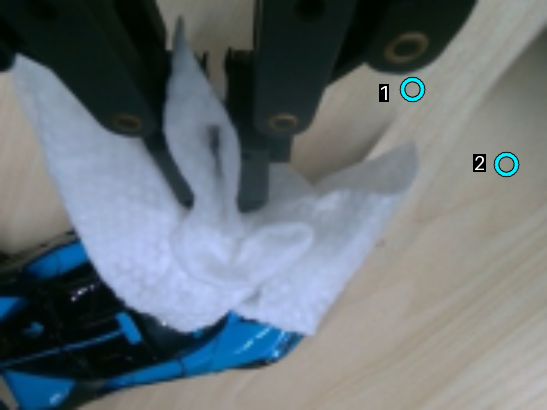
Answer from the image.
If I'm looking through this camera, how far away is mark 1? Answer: 11 centimeters
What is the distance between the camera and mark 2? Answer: 11 centimeters
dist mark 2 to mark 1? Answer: 4 centimeters
